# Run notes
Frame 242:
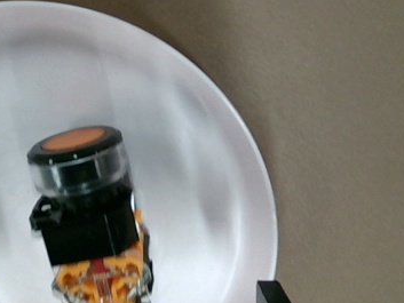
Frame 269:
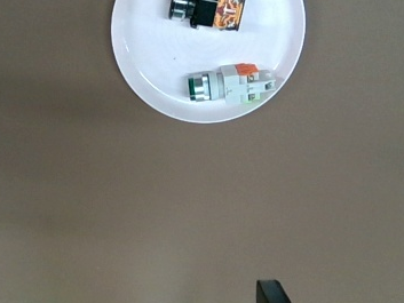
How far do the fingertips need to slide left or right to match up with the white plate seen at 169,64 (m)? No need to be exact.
Right 0.03 m
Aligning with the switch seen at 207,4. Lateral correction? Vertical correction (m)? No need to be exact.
Right 0.06 m / up 0.14 m
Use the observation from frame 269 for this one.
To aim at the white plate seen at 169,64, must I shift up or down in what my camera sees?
Up
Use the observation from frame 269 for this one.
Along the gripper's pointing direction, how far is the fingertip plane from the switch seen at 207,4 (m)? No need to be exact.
0.25 m
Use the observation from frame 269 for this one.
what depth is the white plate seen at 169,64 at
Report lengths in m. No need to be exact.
0.45 m
